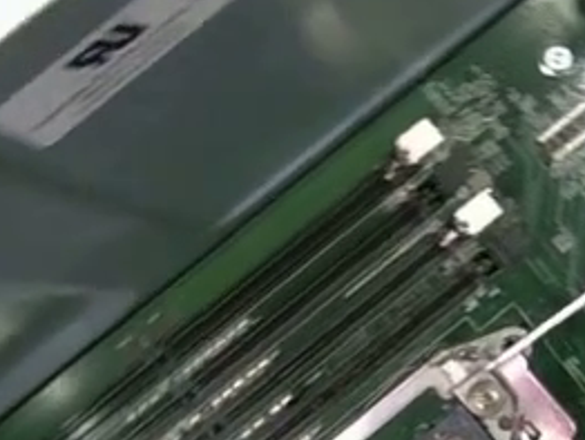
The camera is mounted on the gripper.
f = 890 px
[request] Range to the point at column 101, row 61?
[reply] 107 millimetres
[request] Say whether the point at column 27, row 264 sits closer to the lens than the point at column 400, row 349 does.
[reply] yep
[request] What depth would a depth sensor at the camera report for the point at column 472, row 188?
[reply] 203 millimetres
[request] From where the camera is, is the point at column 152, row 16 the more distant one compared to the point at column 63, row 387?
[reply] nope
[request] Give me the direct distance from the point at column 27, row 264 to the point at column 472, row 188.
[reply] 99 millimetres
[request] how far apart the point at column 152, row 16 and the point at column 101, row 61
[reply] 8 millimetres
